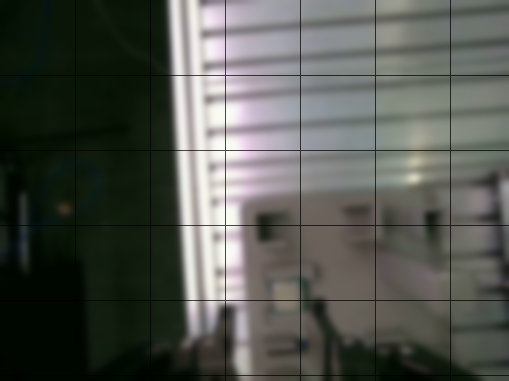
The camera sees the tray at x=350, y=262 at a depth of 345 millimeters.
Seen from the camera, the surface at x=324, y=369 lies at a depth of 119 millimeters.
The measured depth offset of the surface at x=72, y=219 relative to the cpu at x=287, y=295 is 909 millimeters.
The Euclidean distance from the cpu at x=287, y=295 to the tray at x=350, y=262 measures 78 millimeters.
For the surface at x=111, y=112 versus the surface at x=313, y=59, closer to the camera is the surface at x=313, y=59.
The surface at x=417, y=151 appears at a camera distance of 355 millimeters.
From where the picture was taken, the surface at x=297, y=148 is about 361 millimeters away.
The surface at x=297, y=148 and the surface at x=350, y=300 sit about 179 millimeters from each other.
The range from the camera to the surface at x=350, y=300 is 343 millimeters.
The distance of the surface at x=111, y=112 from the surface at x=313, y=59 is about 1114 millimeters.
